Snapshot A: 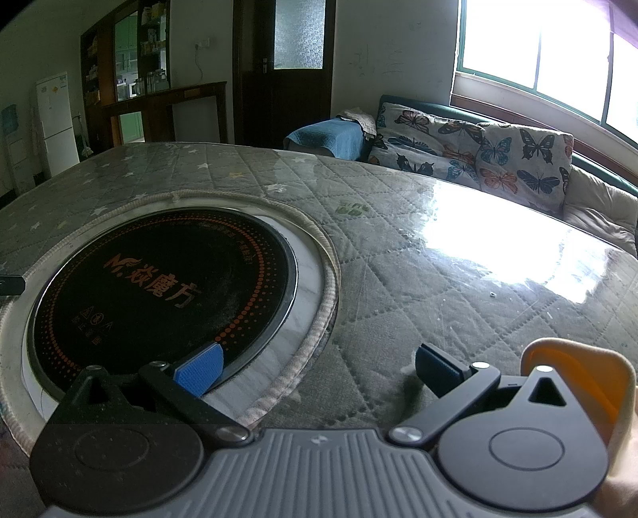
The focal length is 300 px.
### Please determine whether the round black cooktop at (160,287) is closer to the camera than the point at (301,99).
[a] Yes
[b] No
a

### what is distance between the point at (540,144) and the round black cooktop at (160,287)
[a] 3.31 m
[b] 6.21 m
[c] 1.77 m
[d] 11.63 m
c

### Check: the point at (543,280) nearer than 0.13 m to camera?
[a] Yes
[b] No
b

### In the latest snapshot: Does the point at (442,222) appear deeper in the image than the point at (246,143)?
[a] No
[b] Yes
a

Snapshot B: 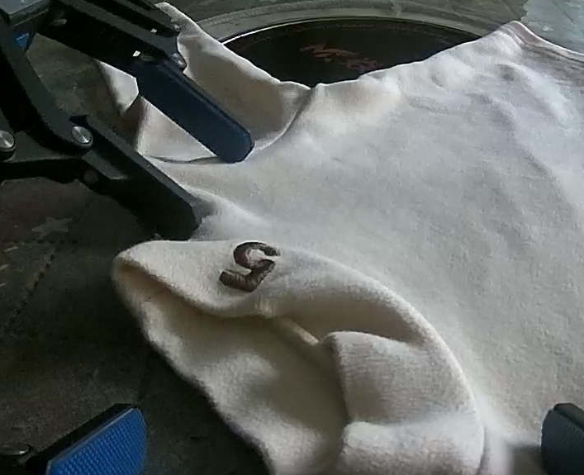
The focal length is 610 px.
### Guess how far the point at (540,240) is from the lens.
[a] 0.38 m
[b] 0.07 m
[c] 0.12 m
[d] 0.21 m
d

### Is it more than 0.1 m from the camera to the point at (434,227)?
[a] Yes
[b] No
a

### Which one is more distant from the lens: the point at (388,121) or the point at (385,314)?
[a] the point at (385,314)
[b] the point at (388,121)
b

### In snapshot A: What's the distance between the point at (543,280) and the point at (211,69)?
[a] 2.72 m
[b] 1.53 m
a

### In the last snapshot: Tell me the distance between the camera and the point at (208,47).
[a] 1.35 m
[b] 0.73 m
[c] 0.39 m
c

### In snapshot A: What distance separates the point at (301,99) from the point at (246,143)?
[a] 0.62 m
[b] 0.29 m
a

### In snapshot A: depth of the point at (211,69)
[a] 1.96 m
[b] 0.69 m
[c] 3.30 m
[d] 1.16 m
a

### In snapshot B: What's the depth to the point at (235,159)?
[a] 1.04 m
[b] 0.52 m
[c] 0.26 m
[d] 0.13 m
c

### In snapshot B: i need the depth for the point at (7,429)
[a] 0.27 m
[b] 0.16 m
b

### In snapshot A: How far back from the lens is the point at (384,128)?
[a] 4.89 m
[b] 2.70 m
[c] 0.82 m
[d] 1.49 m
d

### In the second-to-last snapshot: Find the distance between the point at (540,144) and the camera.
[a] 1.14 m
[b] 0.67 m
a

